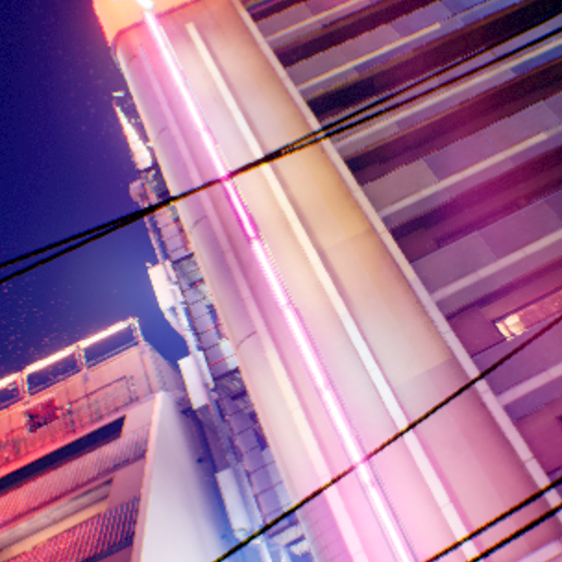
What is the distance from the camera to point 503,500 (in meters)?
11.2

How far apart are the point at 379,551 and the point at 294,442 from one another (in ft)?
10.2

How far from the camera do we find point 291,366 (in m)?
14.6

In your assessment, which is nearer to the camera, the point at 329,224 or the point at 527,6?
the point at 329,224

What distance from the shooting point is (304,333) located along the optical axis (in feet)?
42.7

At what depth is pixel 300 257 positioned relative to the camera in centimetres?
1641

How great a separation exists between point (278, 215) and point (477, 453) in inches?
352

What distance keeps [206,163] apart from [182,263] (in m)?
3.60

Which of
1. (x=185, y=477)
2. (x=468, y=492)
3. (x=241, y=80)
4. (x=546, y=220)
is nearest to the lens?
(x=468, y=492)

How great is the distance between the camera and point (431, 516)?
11544 millimetres

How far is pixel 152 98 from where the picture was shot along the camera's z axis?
22.3 m

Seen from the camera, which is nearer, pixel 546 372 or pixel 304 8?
pixel 546 372

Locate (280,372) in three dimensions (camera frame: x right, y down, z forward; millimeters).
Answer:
(74, 2203, 14230)

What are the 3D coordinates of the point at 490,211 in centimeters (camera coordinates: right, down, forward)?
(626, -206, 1685)

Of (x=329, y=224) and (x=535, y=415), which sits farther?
(x=329, y=224)

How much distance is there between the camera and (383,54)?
1996 cm

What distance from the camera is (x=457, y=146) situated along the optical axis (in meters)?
16.7

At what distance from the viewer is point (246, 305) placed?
51.3 ft

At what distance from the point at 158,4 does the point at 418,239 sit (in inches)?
607

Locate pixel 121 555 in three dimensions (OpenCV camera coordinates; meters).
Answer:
(-3.66, 6.54, 14.50)

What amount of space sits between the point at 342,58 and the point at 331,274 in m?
8.67

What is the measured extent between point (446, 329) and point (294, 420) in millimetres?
4099

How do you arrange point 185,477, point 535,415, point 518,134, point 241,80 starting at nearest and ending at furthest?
point 535,415 → point 518,134 → point 185,477 → point 241,80
